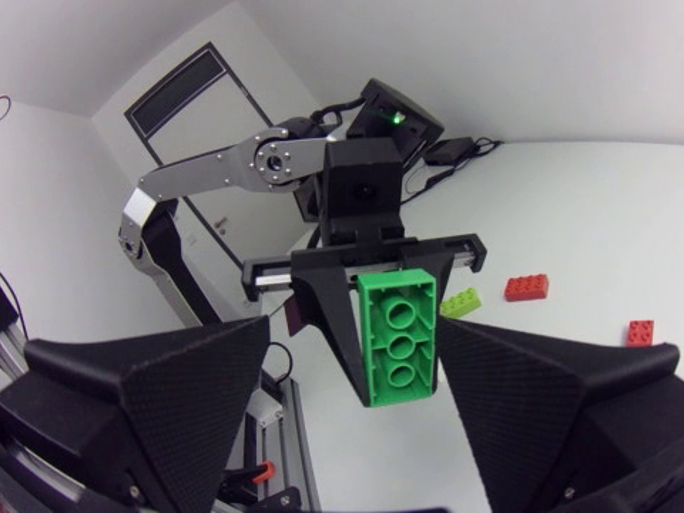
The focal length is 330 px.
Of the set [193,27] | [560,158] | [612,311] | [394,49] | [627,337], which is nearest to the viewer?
[627,337]

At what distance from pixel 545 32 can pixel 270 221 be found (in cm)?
262.8

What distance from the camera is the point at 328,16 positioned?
1.233 metres

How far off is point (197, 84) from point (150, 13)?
85.6 cm

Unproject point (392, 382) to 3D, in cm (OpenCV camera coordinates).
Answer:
(2.3, 5.8, 14.0)

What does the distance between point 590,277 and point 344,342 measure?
1.277 feet

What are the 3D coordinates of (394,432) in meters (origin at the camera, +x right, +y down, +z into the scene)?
(0.066, 0.234, 0.381)

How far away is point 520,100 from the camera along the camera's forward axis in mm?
722

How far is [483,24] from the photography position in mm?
615

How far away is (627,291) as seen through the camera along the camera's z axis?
0.935 ft

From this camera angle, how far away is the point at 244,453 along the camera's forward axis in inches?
17.81

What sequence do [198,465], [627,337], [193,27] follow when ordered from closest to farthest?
[198,465] → [627,337] → [193,27]

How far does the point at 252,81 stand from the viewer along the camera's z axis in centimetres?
251.3

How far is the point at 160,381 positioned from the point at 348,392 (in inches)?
19.36

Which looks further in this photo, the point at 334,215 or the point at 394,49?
the point at 394,49

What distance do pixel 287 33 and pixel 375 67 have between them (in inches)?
41.60

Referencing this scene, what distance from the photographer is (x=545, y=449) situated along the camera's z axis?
49mm

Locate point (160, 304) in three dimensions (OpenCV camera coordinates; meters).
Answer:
(-1.232, 0.334, 1.942)

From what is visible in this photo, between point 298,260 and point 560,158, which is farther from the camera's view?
point 560,158

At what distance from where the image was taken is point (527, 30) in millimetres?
515

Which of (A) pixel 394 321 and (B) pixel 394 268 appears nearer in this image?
(A) pixel 394 321

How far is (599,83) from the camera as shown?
17.71 inches

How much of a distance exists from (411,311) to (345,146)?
0.101 meters
